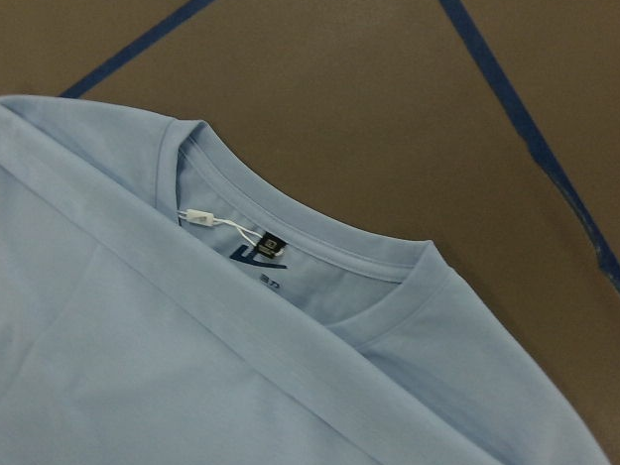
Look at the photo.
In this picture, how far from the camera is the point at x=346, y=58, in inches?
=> 10.8 in
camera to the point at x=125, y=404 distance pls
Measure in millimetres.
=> 300 mm
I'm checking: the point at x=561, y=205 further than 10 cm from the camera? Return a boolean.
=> true
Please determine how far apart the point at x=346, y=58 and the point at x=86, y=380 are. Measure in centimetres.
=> 26.8 cm
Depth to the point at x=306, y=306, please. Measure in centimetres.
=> 27.7 cm
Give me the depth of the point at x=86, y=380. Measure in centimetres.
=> 30.7 cm
